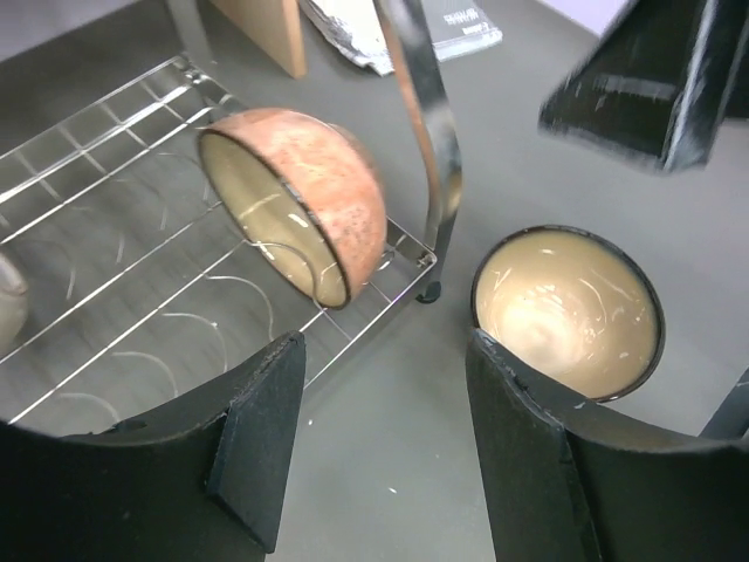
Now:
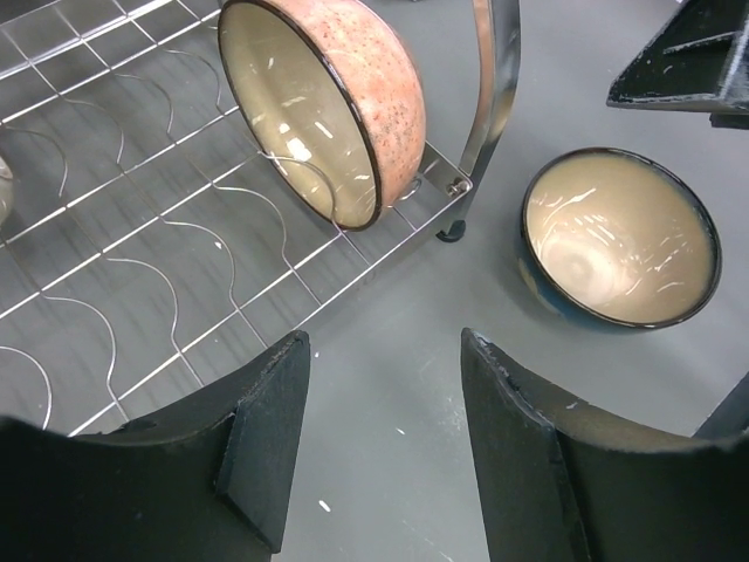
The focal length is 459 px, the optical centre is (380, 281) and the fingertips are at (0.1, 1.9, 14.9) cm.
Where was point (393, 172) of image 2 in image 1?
[357, 265]
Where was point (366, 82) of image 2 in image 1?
[323, 196]
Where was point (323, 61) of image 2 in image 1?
[284, 184]
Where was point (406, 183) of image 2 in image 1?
[372, 269]
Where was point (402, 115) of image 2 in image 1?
[359, 216]
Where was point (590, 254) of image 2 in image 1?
[549, 320]
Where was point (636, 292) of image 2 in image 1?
[594, 359]
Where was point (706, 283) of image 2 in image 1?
[655, 349]
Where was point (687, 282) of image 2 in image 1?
[638, 348]
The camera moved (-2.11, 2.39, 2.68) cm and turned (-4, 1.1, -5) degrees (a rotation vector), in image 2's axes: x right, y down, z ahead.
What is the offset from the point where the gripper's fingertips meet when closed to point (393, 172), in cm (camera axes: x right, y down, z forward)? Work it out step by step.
Same point in image 1: (357, 265)
Lens distortion: small
Without the rotation = (357, 265) rotated by (4, -1.1, 5) degrees = (351, 230)
Shift in y = 230 − 172 = 58 px
Pixels from centre = 230 − 281 = -51 px
Depth = (focal length × move down − pixels from centre × move ahead) ÷ shift = (459 × 2.39 − (-51) × 2.68) ÷ 58 = (1097.01 − (-136.68)) ÷ 58 = 1233.69 ÷ 58 = 21.3 cm
Right of the camera = (x − centre x) × depth ÷ focal length = (393 − 380) × 21.3 ÷ 459 = 0.6 cm
Down from the camera = (y − centre y) × depth ÷ focal length = (172 − 281) × 21.3 ÷ 459 = -5.1 cm
From the fingertips = (right, down, depth) − fingertips = (0.6, -5.1, 21.3) − (0.1, 1.9, 14.9) = (0.5, -7.0, 6.4) cm
Between the fingers? no
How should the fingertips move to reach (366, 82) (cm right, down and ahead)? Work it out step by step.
Same point in image 1: (323, 196)
Lens distortion: small
Without the rotation = (323, 196) rotated by (4, -1.1, 5) degrees = (322, 157)
Shift in y = 157 − 82 = 75 px
Pixels from centre = 157 − 281 = -124 px
Depth = (focal length × move down − pixels from centre × move ahead) ÷ shift = (459 × 2.39 − (-124) × 2.68) ÷ 75 = (1097.01 − (-332.32)) ÷ 75 = 1429.33 ÷ 75 = 19.1 cm
Right of the camera = (x − centre x) × depth ÷ focal length = (366 − 380) × 19.1 ÷ 459 = -0.6 cm
Down from the camera = (y − centre y) × depth ÷ focal length = (82 − 281) × 19.1 ÷ 459 = -8.3 cm
From the fingertips = (right, down, depth) − fingertips = (-0.6, -8.3, 19.1) − (0.1, 1.9, 14.9) = (-0.7, -10.2, 4.2) cm
Between the fingers? no
